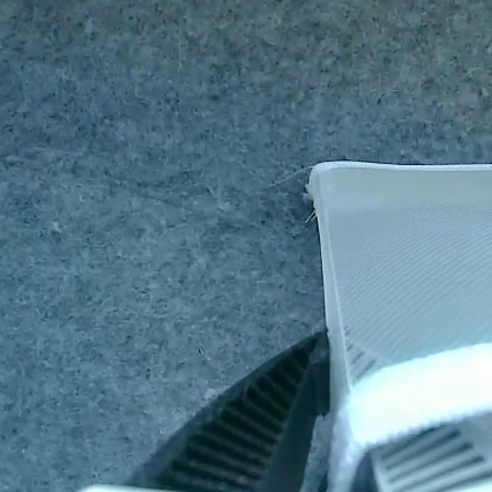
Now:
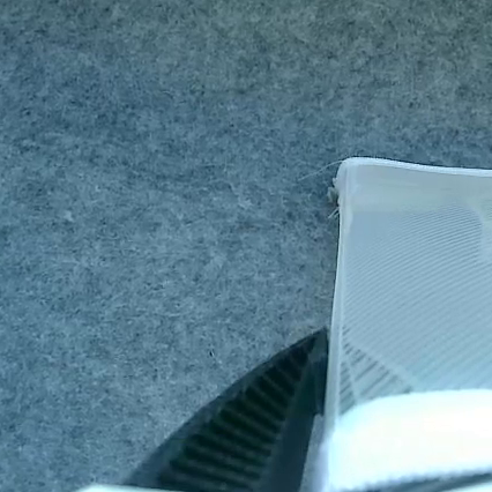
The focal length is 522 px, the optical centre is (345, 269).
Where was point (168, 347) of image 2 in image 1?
[158, 347]
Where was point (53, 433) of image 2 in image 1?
[54, 435]
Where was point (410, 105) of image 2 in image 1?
[378, 102]
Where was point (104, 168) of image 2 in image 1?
[87, 178]
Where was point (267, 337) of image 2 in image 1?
[252, 332]
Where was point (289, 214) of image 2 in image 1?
[267, 213]
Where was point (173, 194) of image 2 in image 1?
[155, 200]
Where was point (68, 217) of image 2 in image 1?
[55, 228]
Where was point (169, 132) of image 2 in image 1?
[147, 140]
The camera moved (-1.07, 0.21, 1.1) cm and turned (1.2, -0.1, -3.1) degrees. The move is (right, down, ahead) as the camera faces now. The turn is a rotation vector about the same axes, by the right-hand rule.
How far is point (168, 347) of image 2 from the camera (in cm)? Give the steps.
Same point in image 1: (158, 347)
Lens distortion: small
With the camera's turn undone = (158, 347) rotated by (-1.2, 0.1, 3.1) degrees = (154, 348)
Parallax in x = 154 − 168 = -14 px
Pixels from centre = 154 − 345 = -191 px
Depth = (focal length × move right − pixels from centre × move ahead) / parallax = (522 × (-1.07) − (-191) × 1.1) / (-14) = (-558.54 − (-210.1)) / (-14) = -348.44 / (-14) = 24.9 cm
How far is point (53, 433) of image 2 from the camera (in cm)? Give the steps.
Same point in image 1: (54, 435)
Lens distortion: small
With the camera's turn undone = (54, 435) rotated by (-1.2, 0.1, 3.1) degrees = (44, 431)
Parallax in x = 44 − 53 = -9 px, too small to triangulate
Estimated depth ≈ 25.7 cm
